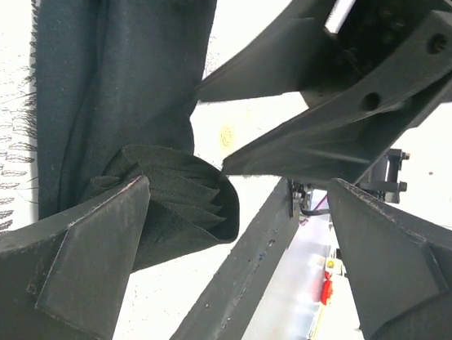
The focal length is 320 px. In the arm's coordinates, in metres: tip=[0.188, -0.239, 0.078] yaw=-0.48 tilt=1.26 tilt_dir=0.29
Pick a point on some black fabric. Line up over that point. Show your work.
Black fabric: at (126, 19)
Spot straight below the gripper: (172, 177)
Gap right in the picture: about -0.016 m
Gap up in the picture: about 0.075 m
Picture right, in the arm's axes = (cos(yaw), sin(yaw)) = (cos(-0.48), sin(-0.48)) = (0.887, -0.462)
Picture up, in the arm's axes = (-sin(yaw), cos(yaw)) = (0.462, 0.887)
Move = gap right * picture right + gap up * picture up = -0.016 * (0.887, -0.462) + 0.075 * (0.462, 0.887) = (0.020, 0.074) m
Goal = tip + move = (0.188, -0.239) + (0.020, 0.074) = (0.208, -0.165) m
Distance to move = sqrt(0.020^2 + 0.074^2) = 0.077 m
Lined up already (within 0.02 m)? 0.077 >= 0.02, so no
